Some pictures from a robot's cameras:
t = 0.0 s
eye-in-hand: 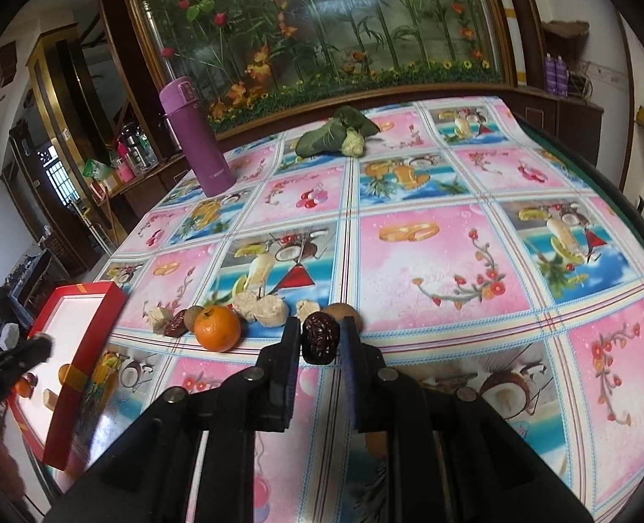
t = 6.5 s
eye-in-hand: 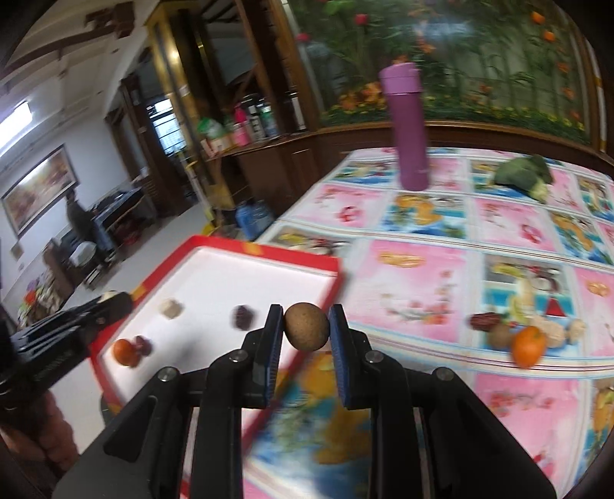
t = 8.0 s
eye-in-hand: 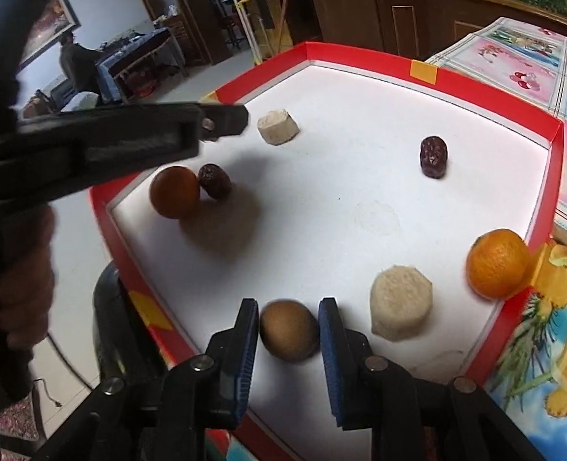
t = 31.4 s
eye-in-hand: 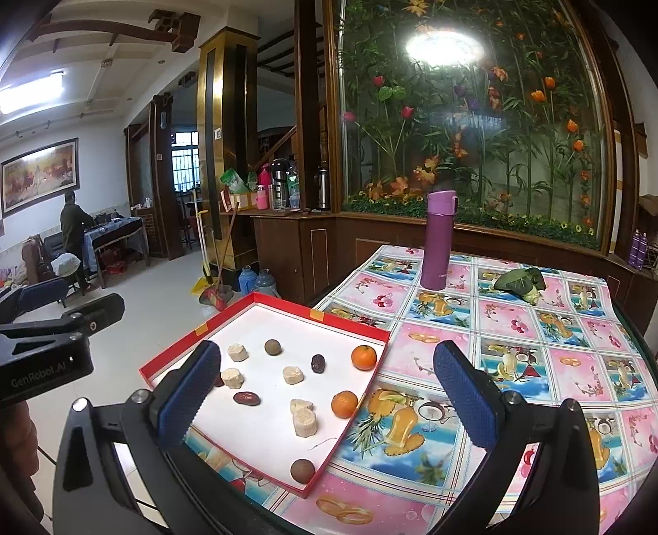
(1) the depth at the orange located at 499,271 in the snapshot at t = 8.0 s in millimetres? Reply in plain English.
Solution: About 93 millimeters.
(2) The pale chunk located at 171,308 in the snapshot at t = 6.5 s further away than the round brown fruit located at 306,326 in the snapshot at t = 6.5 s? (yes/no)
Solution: Yes
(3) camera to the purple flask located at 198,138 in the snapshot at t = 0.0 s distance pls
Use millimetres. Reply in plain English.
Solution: 361 millimeters.
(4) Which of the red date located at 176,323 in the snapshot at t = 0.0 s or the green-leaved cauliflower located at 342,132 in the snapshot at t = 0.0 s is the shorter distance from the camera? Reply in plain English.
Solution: It looks like the red date is nearer.
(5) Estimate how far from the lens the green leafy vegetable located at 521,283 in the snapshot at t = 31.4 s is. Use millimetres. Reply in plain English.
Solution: 455 millimeters.
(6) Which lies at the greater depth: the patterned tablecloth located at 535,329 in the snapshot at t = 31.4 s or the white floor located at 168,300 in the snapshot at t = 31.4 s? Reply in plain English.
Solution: That would be the white floor.
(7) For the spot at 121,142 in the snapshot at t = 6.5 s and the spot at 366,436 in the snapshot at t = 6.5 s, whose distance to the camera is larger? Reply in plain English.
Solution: I'd go with the spot at 121,142 in the snapshot at t = 6.5 s.
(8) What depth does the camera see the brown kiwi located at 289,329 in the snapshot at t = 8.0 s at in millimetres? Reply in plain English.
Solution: Roughly 107 millimeters.
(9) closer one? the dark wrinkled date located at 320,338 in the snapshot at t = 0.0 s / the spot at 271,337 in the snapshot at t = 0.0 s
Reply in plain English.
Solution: That would be the dark wrinkled date located at 320,338 in the snapshot at t = 0.0 s.
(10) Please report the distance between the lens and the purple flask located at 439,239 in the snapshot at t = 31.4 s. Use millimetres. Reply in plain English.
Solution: It's about 498 millimeters away.
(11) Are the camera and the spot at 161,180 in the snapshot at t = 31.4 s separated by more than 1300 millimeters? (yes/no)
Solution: Yes
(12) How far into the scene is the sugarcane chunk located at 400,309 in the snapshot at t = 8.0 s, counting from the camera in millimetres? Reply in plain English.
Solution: 96 millimeters from the camera.
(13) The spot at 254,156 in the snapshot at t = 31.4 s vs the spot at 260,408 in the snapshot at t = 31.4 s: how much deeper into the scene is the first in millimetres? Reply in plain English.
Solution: 1831 millimeters, approximately.
